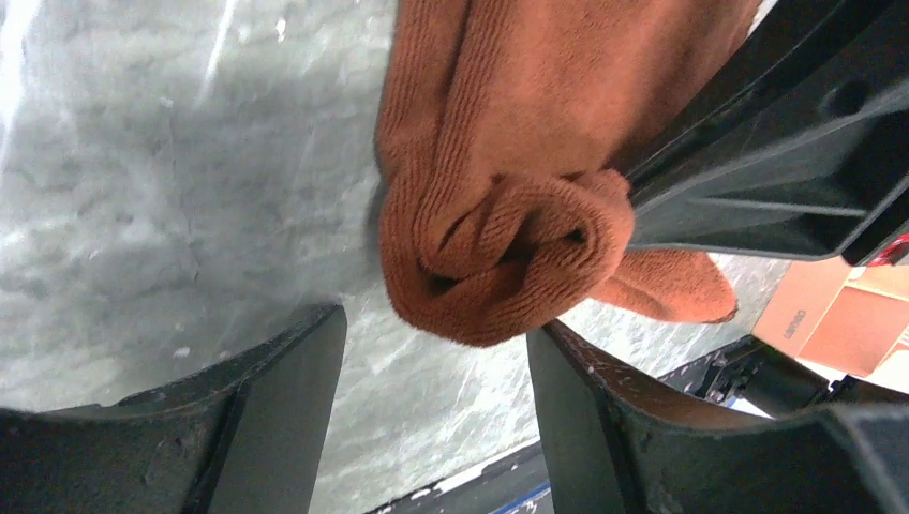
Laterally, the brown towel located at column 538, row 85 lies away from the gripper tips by 0.031 metres right.
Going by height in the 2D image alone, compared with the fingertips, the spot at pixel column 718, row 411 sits lower.
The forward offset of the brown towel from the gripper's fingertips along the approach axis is 0.046 metres.
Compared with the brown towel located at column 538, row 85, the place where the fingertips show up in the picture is lower.
